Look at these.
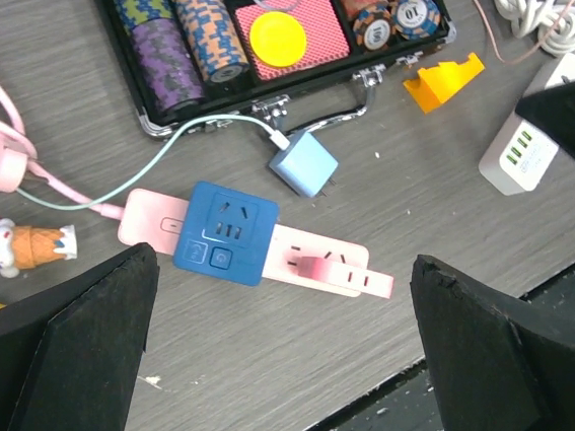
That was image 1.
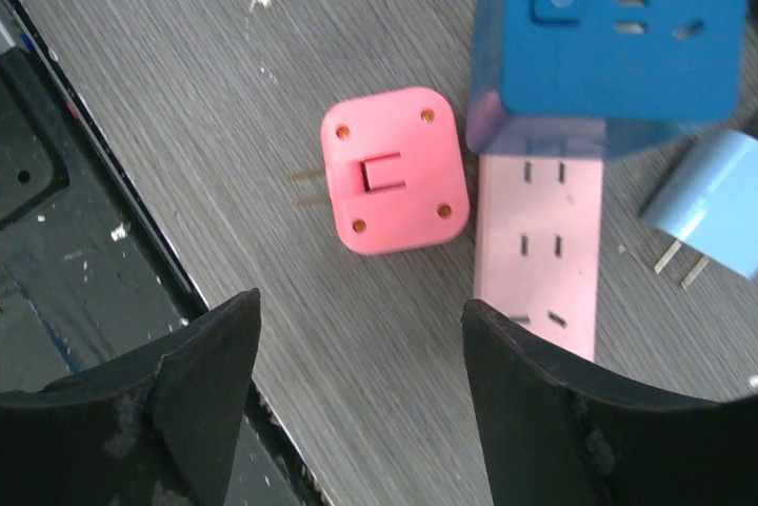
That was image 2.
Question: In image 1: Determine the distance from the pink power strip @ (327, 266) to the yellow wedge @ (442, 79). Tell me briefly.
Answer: Best guess: 22.3 cm.

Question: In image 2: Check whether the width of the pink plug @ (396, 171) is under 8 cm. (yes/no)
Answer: Yes.

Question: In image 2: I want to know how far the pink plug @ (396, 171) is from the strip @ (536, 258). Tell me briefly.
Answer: About 6.6 cm apart.

